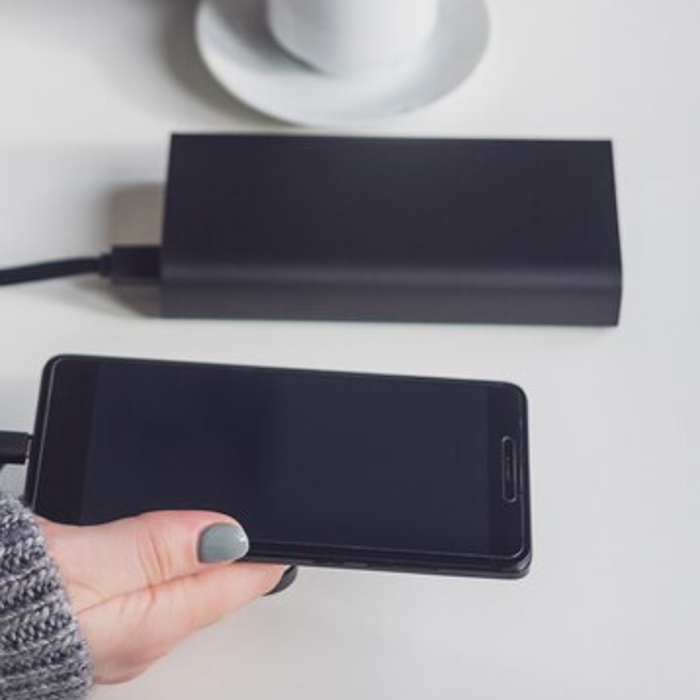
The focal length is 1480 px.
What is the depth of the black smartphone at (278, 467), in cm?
58.0
